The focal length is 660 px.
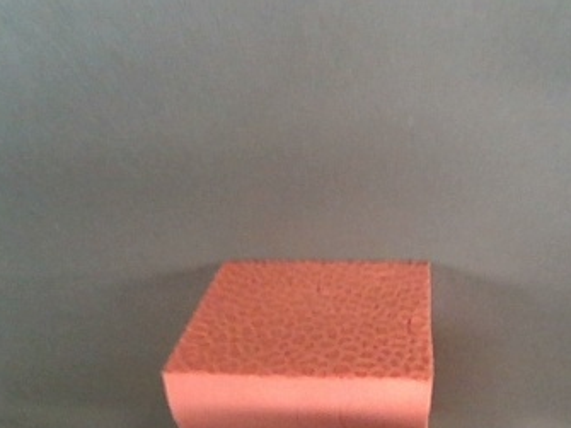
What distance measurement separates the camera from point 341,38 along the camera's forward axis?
0.17 metres

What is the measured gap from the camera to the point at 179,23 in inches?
7.05

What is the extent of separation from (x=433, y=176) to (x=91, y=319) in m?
0.12

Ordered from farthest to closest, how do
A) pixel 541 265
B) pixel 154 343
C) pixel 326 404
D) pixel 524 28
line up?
pixel 154 343 → pixel 541 265 → pixel 524 28 → pixel 326 404

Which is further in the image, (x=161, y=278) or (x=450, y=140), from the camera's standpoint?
(x=161, y=278)

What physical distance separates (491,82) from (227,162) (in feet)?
0.25

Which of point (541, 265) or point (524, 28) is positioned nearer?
point (524, 28)

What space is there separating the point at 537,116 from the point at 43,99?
5.32 inches

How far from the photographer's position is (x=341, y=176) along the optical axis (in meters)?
0.19

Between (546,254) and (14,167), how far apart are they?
6.19 inches

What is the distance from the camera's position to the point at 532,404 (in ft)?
0.67

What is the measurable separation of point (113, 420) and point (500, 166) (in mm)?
154

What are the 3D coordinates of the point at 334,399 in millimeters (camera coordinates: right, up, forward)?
(11, -40, 138)

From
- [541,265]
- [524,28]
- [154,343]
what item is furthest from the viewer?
[154,343]

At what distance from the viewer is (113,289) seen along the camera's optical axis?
0.21 metres

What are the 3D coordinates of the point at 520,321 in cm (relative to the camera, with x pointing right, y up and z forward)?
(7.1, -3.3, 19.4)

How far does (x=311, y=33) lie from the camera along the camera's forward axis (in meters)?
0.17

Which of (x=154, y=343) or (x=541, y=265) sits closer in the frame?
(x=541, y=265)

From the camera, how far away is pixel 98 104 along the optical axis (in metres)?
0.19

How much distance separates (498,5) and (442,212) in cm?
5.6

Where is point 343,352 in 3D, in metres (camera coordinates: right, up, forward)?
(0.013, -0.031, 0.147)

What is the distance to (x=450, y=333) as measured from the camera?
19.9cm

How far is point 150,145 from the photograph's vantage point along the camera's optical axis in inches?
7.56
